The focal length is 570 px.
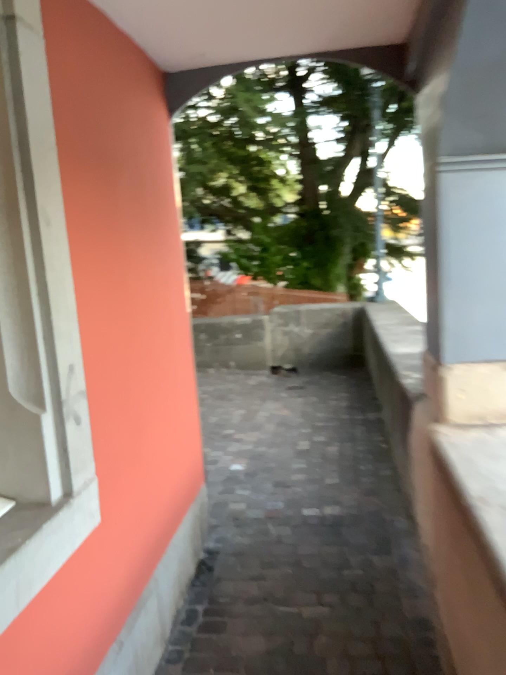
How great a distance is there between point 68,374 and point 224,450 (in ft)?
8.93

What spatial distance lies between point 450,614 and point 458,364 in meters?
0.87

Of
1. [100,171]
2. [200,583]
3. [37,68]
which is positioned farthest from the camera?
[200,583]

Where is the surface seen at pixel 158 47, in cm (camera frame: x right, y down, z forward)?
(-36, -108, 217)

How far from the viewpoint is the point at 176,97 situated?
253 centimetres

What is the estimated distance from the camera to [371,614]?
213 cm

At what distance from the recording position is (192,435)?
2.68 meters

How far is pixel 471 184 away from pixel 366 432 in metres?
2.61

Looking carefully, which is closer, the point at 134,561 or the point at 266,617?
the point at 134,561

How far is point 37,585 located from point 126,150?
1439 millimetres

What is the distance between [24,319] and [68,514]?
50 cm

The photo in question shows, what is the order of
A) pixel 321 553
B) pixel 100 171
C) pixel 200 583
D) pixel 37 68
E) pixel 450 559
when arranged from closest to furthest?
pixel 37 68 → pixel 100 171 → pixel 450 559 → pixel 200 583 → pixel 321 553

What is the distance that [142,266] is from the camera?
2.11 metres

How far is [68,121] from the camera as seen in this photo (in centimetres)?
160

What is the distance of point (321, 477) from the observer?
3473 millimetres

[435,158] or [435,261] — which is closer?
[435,158]

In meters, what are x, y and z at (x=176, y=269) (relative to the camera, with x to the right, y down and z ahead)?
(-0.29, -0.23, 2.17)

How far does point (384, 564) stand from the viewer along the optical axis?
96.3 inches

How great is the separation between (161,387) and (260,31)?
1.40m

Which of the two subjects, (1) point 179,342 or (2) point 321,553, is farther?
(2) point 321,553

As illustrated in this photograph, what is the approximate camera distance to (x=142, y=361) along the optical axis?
2.02m

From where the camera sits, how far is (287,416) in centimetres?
492

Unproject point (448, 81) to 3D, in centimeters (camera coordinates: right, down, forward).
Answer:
(63, -79, 182)
